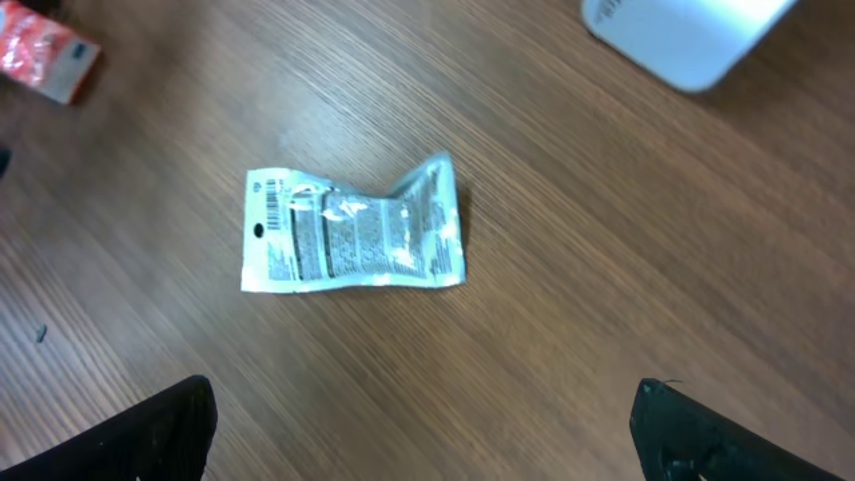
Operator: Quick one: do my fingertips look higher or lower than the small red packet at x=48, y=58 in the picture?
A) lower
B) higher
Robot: A
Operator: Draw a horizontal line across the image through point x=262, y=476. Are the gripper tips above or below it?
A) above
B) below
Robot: A
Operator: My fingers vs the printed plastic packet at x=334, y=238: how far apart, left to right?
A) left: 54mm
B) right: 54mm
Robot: A
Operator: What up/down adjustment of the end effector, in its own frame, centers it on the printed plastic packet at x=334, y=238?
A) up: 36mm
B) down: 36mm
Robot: B
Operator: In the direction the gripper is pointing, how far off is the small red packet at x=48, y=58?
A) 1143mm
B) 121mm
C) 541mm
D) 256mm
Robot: D
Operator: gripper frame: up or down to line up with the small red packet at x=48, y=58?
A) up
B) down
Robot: A
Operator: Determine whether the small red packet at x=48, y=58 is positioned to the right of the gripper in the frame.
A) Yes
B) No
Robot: B
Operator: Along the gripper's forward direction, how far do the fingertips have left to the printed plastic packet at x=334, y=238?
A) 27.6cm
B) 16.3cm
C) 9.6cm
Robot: B
